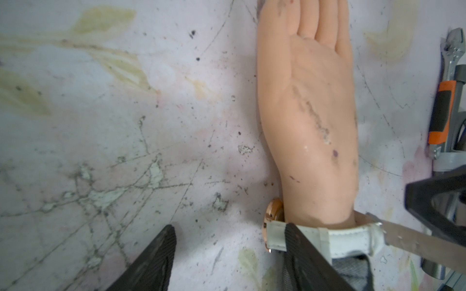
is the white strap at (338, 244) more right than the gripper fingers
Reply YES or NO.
YES

